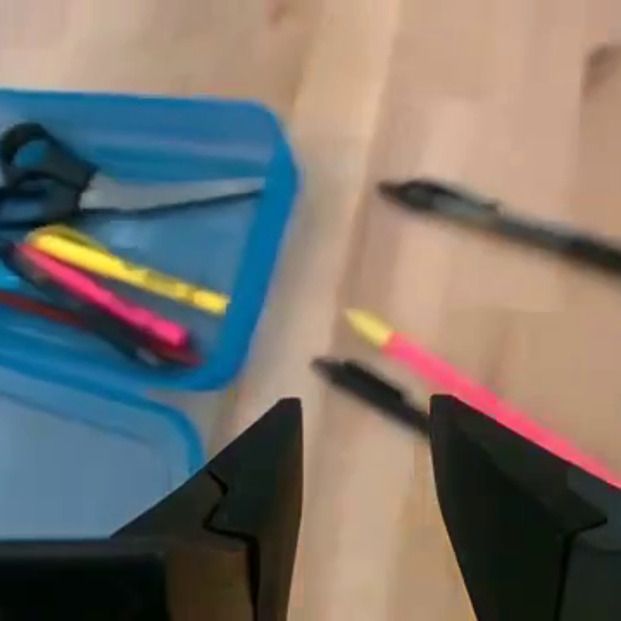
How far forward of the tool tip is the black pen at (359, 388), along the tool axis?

around 0.114 m

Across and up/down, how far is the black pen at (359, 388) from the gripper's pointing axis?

right by 0.011 m; down by 0.053 m

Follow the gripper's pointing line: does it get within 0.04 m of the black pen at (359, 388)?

no

